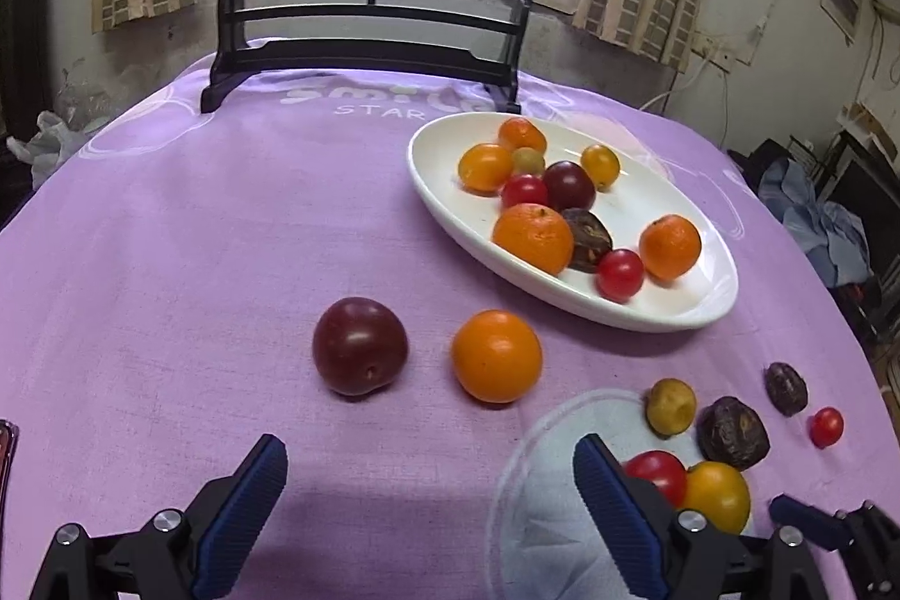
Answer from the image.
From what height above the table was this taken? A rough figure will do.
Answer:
Around 0.15 metres
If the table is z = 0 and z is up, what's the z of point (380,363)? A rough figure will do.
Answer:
Around 0.02 metres
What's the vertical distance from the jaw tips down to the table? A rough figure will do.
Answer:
Around 0.02 metres
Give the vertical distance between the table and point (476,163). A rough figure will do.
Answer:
Around 0.03 metres
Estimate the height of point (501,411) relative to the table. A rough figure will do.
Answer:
Around 0.00 metres
